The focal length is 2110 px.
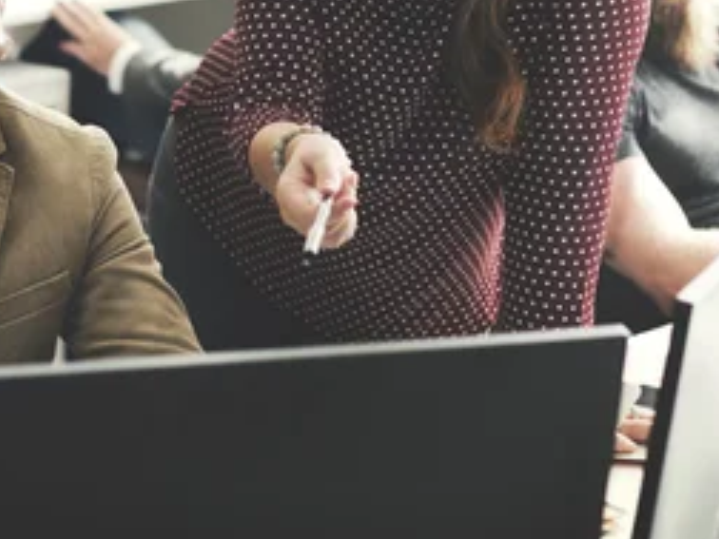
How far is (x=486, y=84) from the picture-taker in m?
2.08

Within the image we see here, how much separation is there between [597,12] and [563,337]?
33.7 inches

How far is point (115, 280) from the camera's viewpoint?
1928mm

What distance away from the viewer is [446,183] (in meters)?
2.15

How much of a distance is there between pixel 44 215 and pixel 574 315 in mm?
527

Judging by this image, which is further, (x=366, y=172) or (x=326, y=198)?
(x=366, y=172)

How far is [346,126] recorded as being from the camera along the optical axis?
7.09 feet

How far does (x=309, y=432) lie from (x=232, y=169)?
1104 mm

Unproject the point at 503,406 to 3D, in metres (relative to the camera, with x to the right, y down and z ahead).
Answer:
(0.08, 0.08, 1.24)

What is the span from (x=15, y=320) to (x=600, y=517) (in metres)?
0.76

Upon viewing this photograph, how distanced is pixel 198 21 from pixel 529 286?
2.72m

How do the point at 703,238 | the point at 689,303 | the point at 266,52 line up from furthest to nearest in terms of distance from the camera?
the point at 703,238 > the point at 266,52 > the point at 689,303

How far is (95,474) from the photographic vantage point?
1139 millimetres

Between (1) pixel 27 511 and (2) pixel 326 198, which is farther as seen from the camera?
(2) pixel 326 198

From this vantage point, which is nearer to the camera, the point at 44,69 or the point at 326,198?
the point at 326,198

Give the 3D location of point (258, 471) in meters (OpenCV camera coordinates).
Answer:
(-0.06, 0.11, 1.19)

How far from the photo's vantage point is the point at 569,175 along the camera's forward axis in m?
2.03

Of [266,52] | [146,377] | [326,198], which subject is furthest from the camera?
[266,52]

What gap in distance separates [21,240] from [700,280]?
73cm

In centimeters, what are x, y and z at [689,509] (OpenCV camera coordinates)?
(24, 17, 154)

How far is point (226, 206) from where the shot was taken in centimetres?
229

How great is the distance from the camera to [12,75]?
13.0ft

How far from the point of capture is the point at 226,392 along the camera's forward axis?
3.80ft
